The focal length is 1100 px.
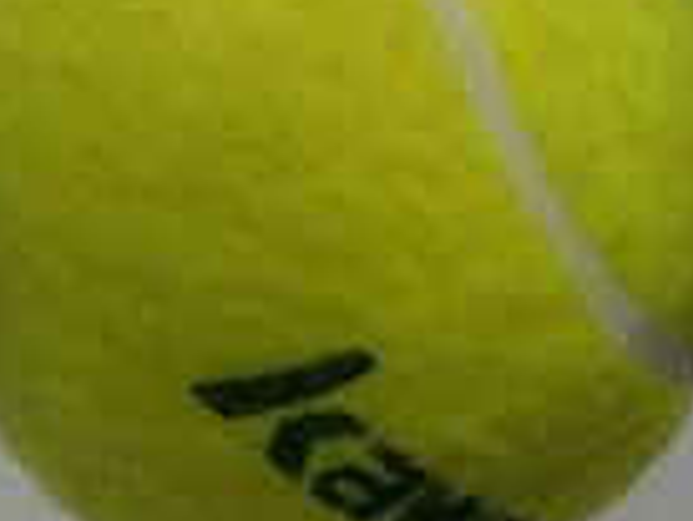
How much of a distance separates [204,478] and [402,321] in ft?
0.066

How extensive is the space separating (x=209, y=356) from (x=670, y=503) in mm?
152

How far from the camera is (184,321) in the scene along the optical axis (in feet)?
0.253

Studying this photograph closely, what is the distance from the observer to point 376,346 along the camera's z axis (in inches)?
2.98

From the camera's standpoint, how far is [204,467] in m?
0.082

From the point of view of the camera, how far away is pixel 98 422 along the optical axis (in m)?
0.084

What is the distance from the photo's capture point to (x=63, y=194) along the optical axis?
0.255ft

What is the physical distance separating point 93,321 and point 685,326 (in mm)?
44

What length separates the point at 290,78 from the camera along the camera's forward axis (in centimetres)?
7.2

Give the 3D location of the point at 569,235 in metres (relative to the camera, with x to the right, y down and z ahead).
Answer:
(0.015, -0.002, 0.077)

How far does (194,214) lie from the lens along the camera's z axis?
0.244ft

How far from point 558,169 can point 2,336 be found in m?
0.044

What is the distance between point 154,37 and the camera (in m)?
0.074

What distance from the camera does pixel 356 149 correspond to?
7.3cm

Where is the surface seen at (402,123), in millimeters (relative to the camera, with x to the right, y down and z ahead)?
(4, -9, 73)

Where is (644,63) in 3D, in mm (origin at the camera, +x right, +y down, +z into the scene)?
(21, -14, 80)
